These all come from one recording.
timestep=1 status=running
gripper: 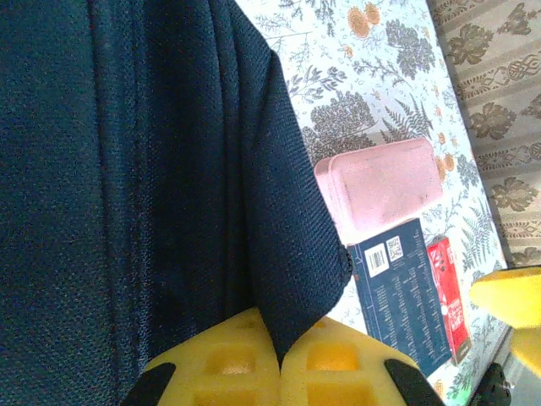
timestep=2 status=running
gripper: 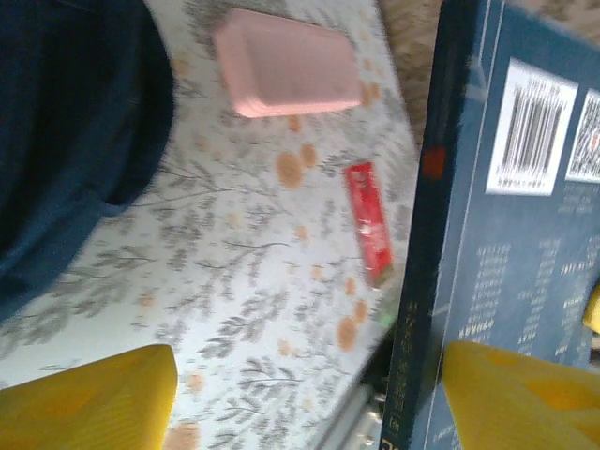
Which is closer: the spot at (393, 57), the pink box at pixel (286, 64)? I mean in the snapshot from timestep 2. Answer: The pink box at pixel (286, 64)
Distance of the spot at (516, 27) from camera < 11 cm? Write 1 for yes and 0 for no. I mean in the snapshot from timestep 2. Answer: 1
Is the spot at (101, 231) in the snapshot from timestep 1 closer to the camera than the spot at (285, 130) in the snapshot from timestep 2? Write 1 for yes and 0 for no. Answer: 1
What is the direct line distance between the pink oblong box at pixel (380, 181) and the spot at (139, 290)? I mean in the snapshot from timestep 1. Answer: Around 30.8 cm
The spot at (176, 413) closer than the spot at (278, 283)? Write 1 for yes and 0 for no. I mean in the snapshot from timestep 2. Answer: 1
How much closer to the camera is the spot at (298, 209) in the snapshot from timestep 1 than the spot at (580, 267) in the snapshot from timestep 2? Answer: 5.4 cm
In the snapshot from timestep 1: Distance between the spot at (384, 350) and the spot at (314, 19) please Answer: Around 38.6 cm
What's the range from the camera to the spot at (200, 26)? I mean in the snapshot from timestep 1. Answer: Around 8.8 cm
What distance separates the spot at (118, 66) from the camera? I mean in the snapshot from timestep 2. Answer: Around 16.5 cm
